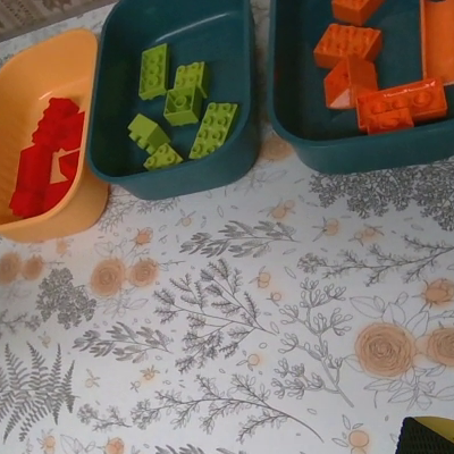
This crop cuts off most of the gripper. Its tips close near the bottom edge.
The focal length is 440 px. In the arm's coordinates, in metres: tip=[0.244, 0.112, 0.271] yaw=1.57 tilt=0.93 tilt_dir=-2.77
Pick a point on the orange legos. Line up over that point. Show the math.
Orange legos: at (364, 82)
Where the gripper would land: (343, 451)
Error right in the image ~ 0.067 m
Error up in the image ~ 0.283 m
Image right, in the arm's axes = (cos(yaw), sin(yaw)) = (cos(1.57), sin(1.57)) = (0.001, 1.000)
Image up, in the arm's axes = (-sin(yaw), cos(yaw)) = (-1.000, 0.001)
Move = error right * image right + error up * image up = 0.067 * (0.001, 1.000) + 0.283 * (-1.000, 0.001) = (-0.283, 0.067) m
Target = tip + move = (0.244, 0.112) + (-0.283, 0.067) = (-0.039, 0.179) m
Length of the move = sqrt((-0.283)**2 + 0.067**2) = 0.291 m
Already lined up (within 0.02 m)? 0.291 >= 0.02, so no
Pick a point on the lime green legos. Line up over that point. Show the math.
Lime green legos: at (179, 108)
Where the gripper would land: (343, 451)
Error right in the image ~ -0.101 m
Error up in the image ~ 0.323 m
Image right, in the arm's axes = (cos(yaw), sin(yaw)) = (cos(1.57), sin(1.57)) = (0.001, 1.000)
Image up, in the arm's axes = (-sin(yaw), cos(yaw)) = (-1.000, 0.001)
Move = error right * image right + error up * image up = -0.101 * (0.001, 1.000) + 0.323 * (-1.000, 0.001) = (-0.323, -0.101) m
Target = tip + move = (0.244, 0.112) + (-0.323, -0.101) = (-0.079, 0.011) m
Length of the move = sqrt((-0.323)**2 + (-0.101)**2) = 0.338 m
Already lined up (within 0.02 m)? 0.338 >= 0.02, so no
